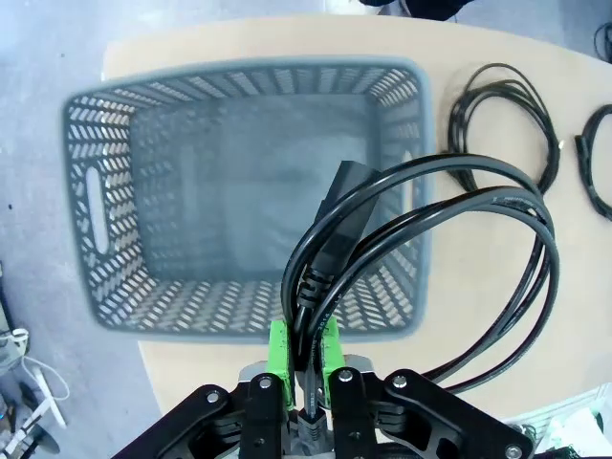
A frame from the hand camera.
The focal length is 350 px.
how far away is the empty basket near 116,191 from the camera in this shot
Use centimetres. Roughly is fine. Roughly 33 centimetres.
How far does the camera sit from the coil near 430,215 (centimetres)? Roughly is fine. 11 centimetres or so.
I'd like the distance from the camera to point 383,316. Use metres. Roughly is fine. Point 383,316 sits about 0.30 metres away.
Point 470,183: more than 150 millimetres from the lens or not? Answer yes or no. Yes
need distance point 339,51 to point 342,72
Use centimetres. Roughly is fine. ~11 centimetres
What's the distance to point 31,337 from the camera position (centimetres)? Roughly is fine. Its depth is about 150 centimetres.
